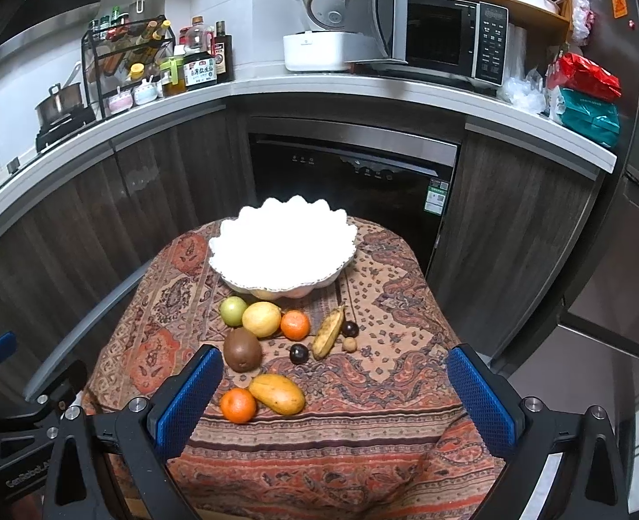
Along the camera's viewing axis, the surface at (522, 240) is fifty centimetres out.
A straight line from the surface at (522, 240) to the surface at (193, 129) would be eighty-eight centimetres long.
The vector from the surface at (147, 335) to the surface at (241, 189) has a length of sixty centimetres.
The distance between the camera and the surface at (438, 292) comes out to seventy-three centimetres.
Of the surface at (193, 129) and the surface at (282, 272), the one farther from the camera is the surface at (193, 129).
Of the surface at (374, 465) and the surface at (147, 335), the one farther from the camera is the surface at (147, 335).
